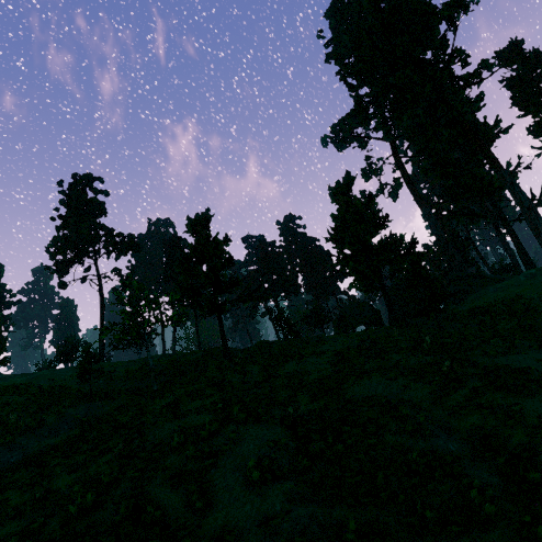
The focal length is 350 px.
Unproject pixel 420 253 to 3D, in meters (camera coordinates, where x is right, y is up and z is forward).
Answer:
(13.54, 1.66, 31.23)

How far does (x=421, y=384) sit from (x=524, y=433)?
4.61 meters

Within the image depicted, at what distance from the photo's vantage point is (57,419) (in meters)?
19.2

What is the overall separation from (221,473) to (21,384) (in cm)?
2900

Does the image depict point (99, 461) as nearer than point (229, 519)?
No

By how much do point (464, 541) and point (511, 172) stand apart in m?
64.3

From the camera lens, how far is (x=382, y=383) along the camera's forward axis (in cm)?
1523

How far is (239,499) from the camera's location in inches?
390

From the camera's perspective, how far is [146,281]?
7431 cm

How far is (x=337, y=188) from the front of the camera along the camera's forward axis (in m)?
36.4

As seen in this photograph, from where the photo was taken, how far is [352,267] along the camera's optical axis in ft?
103

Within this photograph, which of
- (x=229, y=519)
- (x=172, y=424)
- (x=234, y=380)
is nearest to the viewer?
(x=229, y=519)

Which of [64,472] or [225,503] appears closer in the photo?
[225,503]

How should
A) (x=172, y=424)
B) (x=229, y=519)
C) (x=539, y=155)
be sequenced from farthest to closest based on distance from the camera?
(x=539, y=155), (x=172, y=424), (x=229, y=519)

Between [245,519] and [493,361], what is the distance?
496 inches

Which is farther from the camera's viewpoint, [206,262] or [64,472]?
[206,262]

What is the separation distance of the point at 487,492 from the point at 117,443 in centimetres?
1241

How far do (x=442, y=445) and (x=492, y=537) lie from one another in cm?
315

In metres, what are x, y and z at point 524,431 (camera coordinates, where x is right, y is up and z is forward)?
(7.34, -4.59, 10.34)

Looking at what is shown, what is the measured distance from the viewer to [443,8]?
38.3 meters

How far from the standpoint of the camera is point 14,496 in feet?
42.6

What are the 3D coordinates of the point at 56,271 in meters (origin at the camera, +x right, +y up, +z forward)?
(-31.10, 0.23, 52.38)

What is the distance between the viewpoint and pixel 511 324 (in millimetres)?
23683
